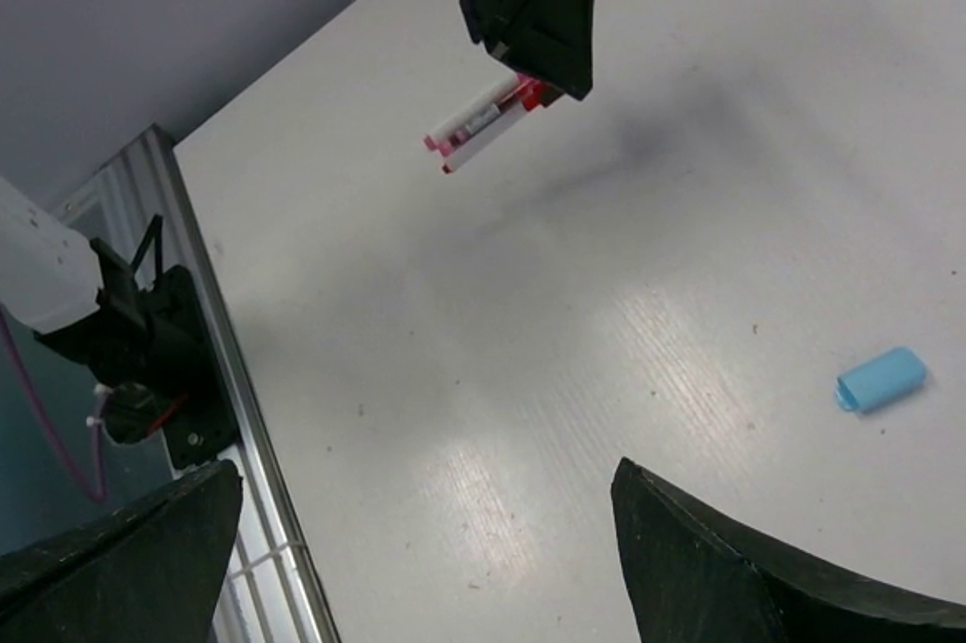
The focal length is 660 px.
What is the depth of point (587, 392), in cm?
45.5
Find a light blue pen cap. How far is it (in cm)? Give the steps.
Position in the image: (886, 378)
Endpoints: (869, 360), (890, 402)
Apparent size = sqrt((890 - 869)**2 + (402 - 360)**2) = 47 px
True size ~ 2.6 cm
Depth = focal length * true size / apparent size = 660 * 2.6 / 47 = 36.5 cm
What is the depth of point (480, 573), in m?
0.453
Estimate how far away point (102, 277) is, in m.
0.477
